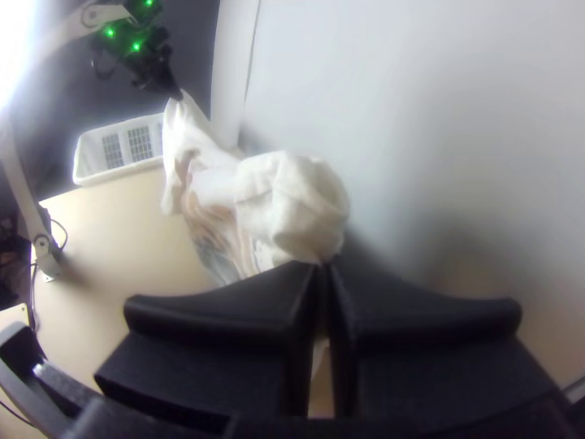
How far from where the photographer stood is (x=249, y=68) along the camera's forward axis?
1.129 m

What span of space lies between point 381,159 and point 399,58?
26.2cm

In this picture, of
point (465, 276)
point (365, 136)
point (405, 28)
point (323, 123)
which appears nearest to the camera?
point (405, 28)

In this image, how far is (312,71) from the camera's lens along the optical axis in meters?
0.783

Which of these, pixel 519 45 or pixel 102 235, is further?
pixel 102 235

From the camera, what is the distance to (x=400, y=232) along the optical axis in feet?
2.279

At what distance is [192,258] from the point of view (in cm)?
61.2

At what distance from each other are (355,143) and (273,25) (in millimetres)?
598

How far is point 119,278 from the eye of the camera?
53.2cm

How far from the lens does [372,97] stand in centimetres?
63.0

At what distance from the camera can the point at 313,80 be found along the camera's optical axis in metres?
0.793

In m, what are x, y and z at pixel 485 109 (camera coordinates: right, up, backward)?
(0.363, 0.201, -0.405)

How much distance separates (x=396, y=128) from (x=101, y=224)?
0.791 metres

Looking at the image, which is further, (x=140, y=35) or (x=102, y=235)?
(x=102, y=235)

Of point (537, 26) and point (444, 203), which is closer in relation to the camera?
point (537, 26)

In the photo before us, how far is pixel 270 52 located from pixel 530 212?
100.4cm

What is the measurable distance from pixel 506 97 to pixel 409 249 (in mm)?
448

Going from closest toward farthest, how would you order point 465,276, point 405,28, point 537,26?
1. point 537,26
2. point 405,28
3. point 465,276

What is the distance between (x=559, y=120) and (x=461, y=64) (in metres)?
0.225

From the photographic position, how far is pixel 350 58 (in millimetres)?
641

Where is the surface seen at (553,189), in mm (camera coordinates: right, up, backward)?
(466, 37, -335)

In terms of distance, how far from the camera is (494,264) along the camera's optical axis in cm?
48.7

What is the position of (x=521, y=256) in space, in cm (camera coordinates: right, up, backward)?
(46.1, -9.3, -42.7)
